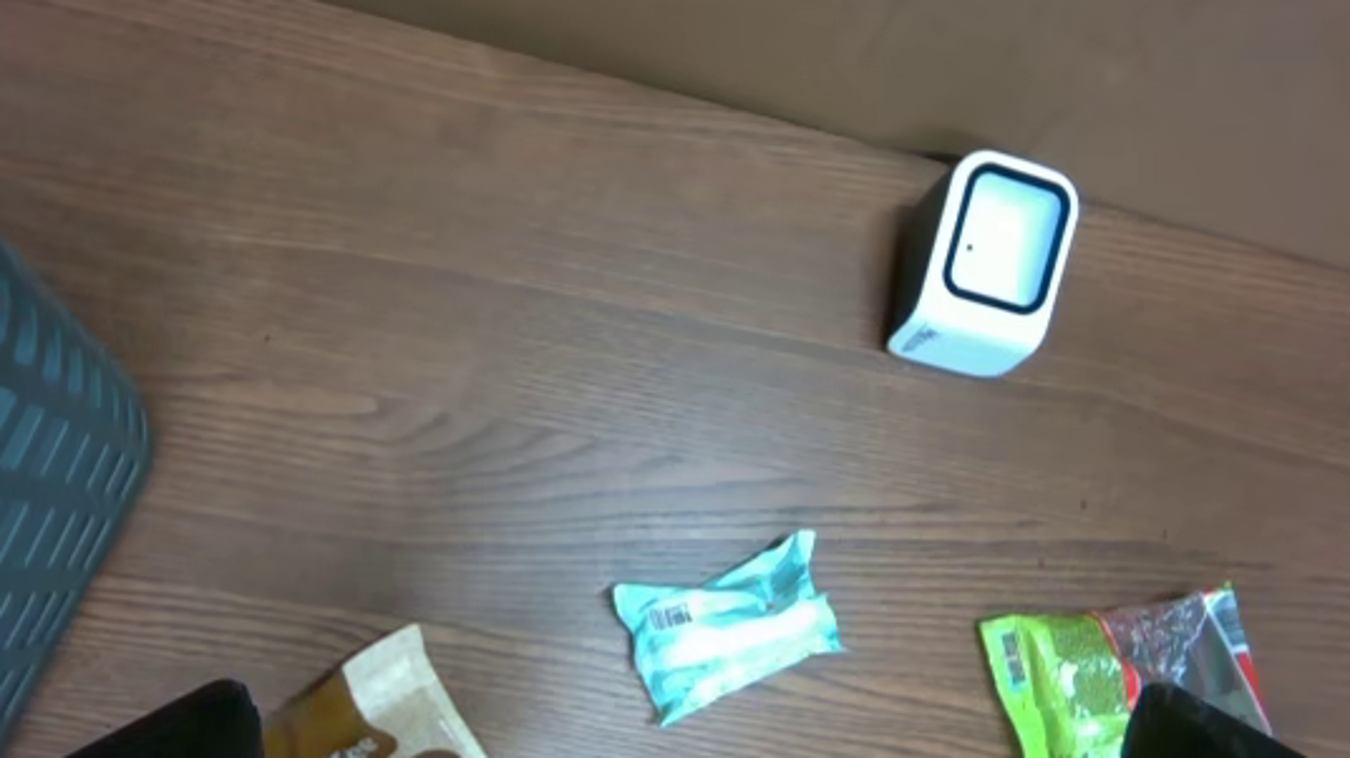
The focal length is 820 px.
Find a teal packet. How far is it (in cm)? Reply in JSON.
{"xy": [729, 630], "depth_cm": 49.0}
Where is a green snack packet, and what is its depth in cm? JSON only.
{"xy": [1074, 663], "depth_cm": 53.6}
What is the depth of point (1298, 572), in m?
0.601
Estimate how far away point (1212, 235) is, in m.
0.648
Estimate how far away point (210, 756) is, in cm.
8.6
